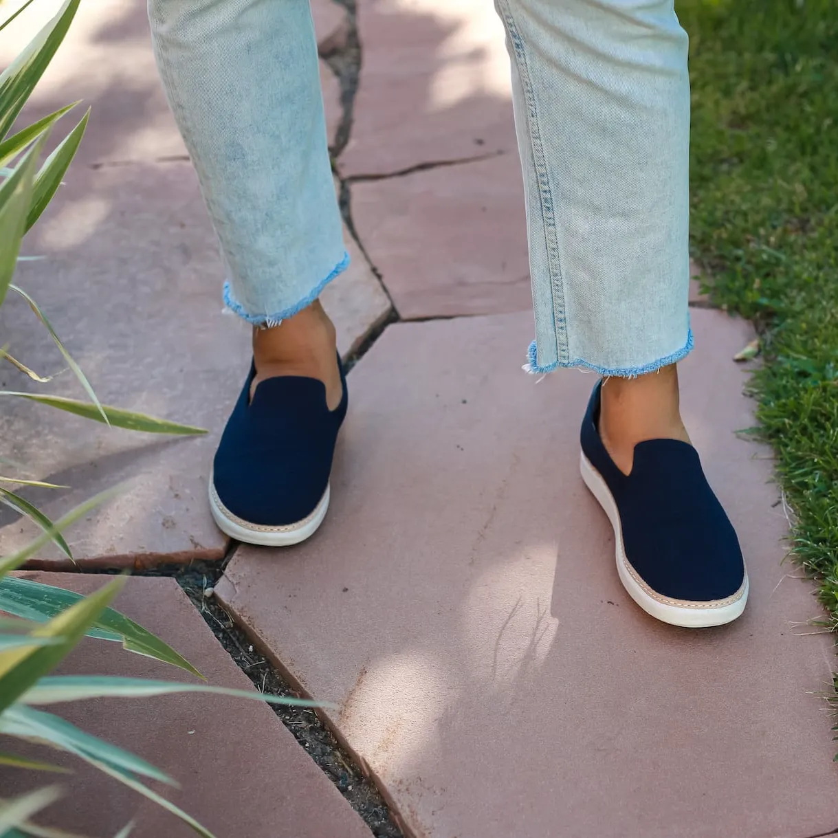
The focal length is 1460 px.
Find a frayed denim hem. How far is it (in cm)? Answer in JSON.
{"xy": [608, 370], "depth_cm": 124.1}
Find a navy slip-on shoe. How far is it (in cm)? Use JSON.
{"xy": [667, 528], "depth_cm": 126.4}
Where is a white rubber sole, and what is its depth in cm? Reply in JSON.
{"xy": [643, 591], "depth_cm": 124.9}
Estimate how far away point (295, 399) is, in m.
1.367
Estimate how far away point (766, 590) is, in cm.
127.5
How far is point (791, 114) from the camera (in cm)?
179.7
